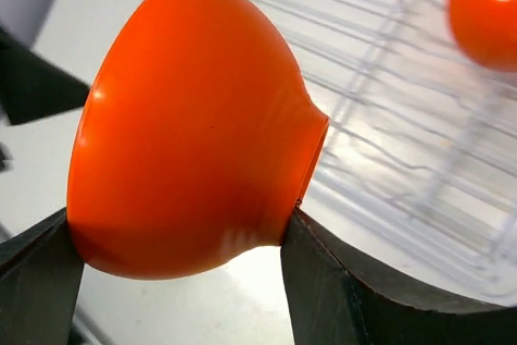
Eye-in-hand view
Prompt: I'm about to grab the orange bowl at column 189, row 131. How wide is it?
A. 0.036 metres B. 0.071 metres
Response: B

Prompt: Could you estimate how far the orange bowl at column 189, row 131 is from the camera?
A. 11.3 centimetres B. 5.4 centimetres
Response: A

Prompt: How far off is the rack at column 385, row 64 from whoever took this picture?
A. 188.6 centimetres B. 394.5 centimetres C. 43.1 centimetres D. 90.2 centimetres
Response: C

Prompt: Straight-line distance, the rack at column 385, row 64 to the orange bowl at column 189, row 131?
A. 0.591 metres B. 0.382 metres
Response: B

